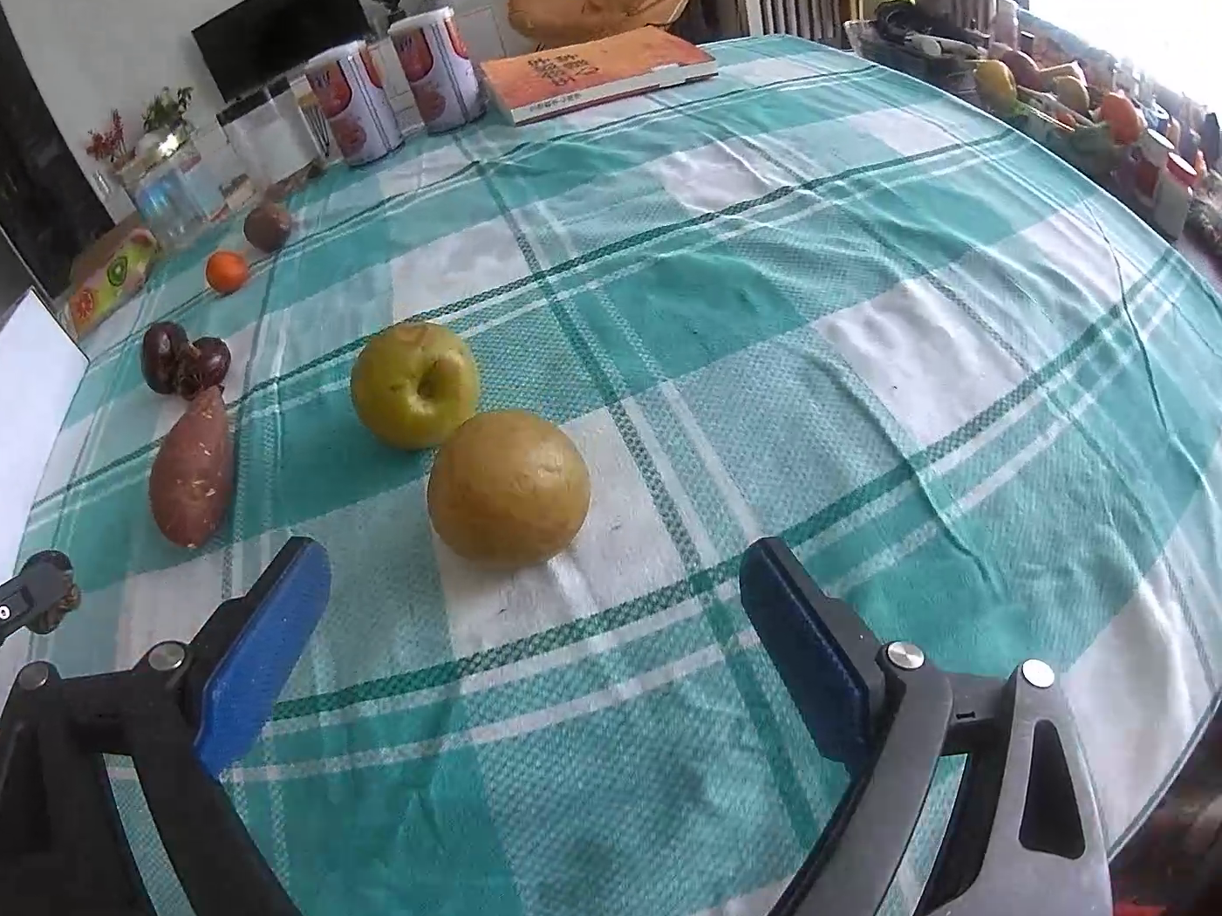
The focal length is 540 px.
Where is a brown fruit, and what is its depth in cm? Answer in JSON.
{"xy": [269, 224], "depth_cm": 37.2}
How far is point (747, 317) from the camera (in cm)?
21.5
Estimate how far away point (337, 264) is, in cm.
34.3
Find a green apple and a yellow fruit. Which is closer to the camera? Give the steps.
Green apple: pixel (415, 381), depth ≈ 18.8 cm
Yellow fruit: pixel (507, 488), depth ≈ 14.4 cm
Depths: 14.4 < 18.8
Closer to the camera: yellow fruit
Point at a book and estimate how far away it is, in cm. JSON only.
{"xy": [550, 82], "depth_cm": 43.2}
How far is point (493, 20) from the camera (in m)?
2.204
